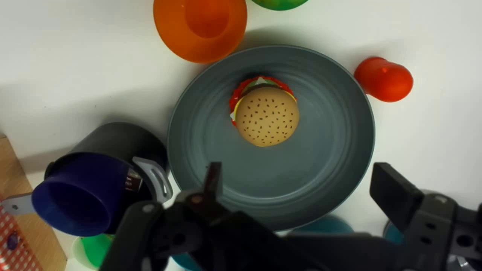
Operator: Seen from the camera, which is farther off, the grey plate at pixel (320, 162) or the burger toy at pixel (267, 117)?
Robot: the grey plate
